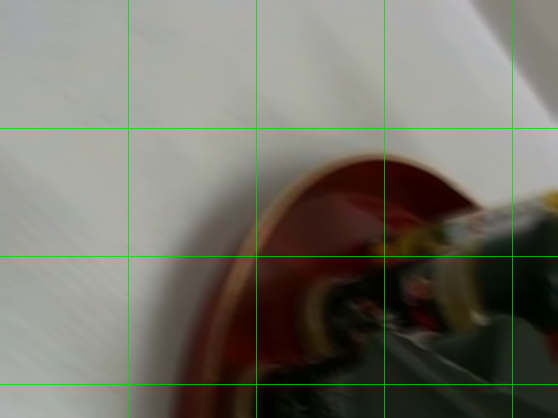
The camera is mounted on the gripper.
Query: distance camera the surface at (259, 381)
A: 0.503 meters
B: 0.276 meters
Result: B
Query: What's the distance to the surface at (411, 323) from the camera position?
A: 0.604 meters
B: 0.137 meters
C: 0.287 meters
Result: C
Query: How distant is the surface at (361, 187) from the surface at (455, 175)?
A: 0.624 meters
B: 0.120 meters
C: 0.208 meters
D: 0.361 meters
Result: B
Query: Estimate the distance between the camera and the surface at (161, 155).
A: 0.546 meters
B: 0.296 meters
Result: B
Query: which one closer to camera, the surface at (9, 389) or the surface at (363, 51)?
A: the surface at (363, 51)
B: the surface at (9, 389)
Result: B
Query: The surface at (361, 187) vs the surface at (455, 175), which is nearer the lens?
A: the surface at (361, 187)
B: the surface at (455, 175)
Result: A
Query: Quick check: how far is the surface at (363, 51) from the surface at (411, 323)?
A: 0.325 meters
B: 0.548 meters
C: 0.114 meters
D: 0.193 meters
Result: D
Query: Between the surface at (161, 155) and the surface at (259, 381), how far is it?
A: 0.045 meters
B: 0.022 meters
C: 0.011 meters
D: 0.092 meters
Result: D
